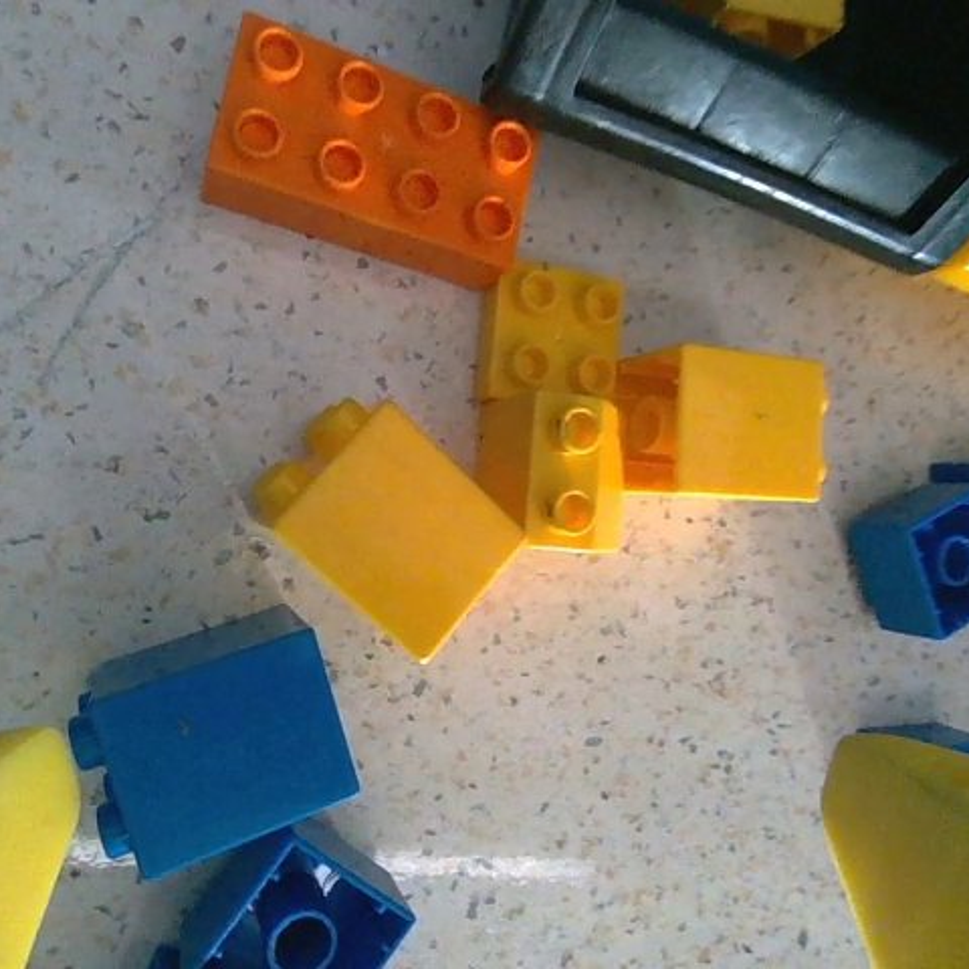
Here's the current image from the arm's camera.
Input: With left and right reversed by mistake, which of the yellow brick @ (392, 523) or the square blue lego @ (214, 725) would be picked as 'the one on the left'?
Output: The yellow brick.
Input: Measuring in pixels up from the bottom edge of the photo, is the orange brick @ (340, 150) at a greater height than the yellow brick @ (392, 523)?
Output: Yes.
Input: If you counted objects on each side of the photo's vertical midline, which side's count, right or left, would include the square blue lego @ (214, 725)?
Output: Left.
Input: A horizontal line sweeps up the photo from the bottom edge. Which of the blue brick @ (299, 899) or the square blue lego @ (214, 725) does it touch first?
Output: The blue brick.
Input: If rows were numbered upward starting from the bottom edge, which of the orange brick @ (340, 150) or the square blue lego @ (214, 725) would be in a higher-numbered row?
Output: The orange brick.
